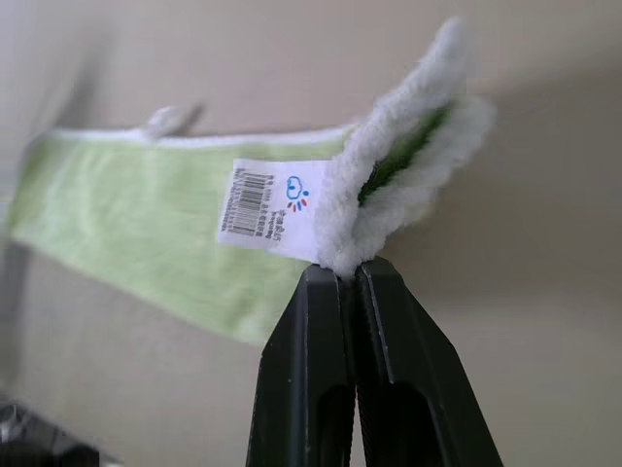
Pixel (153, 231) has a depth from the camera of 266 mm.
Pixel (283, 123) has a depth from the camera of 219 mm.
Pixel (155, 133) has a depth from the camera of 295 mm.
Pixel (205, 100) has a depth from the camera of 273 mm.
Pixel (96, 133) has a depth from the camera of 346 mm.
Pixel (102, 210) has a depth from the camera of 311 mm.
